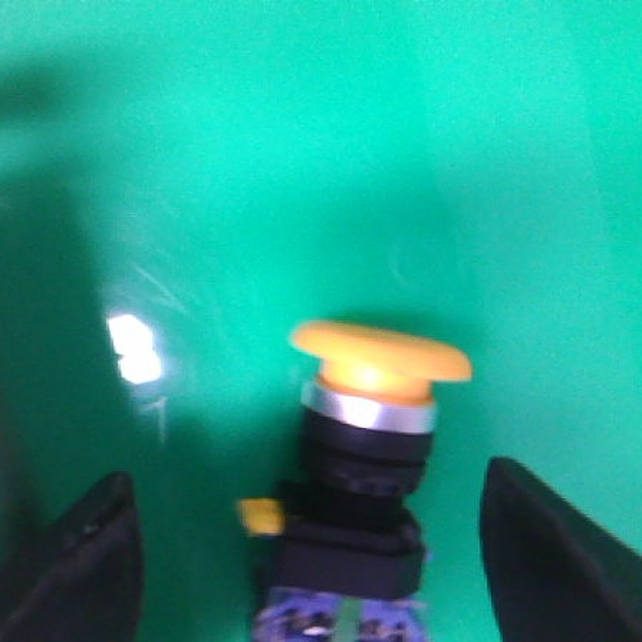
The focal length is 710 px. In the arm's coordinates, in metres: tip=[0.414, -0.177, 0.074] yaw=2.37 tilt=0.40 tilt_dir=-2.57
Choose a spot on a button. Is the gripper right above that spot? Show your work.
Button: at (365, 474)
Spot straight below the gripper: (307, 486)
Offset right in the image ~ 0.012 m
Offset up in the image ~ 0.003 m
Image right, in the arm's axes = (cos(yaw), sin(yaw)) = (cos(2.37), sin(2.37)) = (-0.717, 0.697)
Image up, in the arm's axes = (-sin(yaw), cos(yaw)) = (-0.697, -0.717)
Move = offset right * image right + offset up * image up = 0.012 * (-0.717, 0.697) + 0.003 * (-0.697, -0.717) = (-0.011, 0.006) m
Target = tip + move = (0.414, -0.177) + (-0.011, 0.006) = (0.403, -0.171) m
Distance to move = sqrt((-0.011)**2 + 0.006**2) = 0.013 m
Lined up (within 0.02 m)? 0.013 < 0.02, so yes
